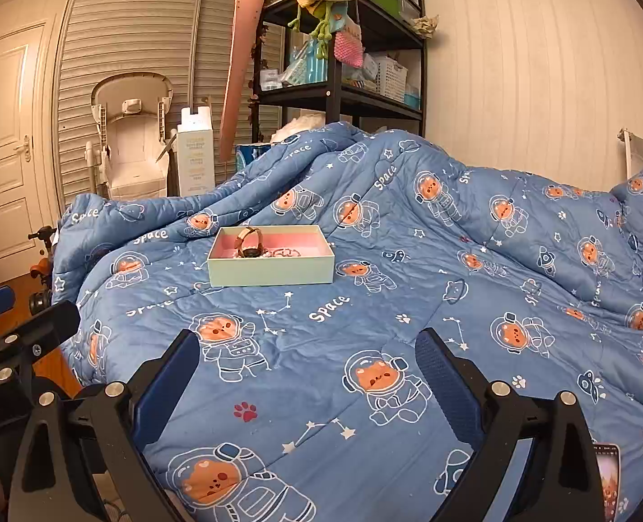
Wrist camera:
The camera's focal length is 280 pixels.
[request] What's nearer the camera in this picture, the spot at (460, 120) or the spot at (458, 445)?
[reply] spot at (458, 445)
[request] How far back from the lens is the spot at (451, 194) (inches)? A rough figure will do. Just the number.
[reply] 23
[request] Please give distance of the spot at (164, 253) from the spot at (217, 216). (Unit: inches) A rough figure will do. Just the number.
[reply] 6
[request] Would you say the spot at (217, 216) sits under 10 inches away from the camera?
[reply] No.
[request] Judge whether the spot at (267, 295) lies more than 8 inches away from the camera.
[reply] Yes.
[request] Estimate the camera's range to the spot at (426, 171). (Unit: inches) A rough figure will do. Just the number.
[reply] 23
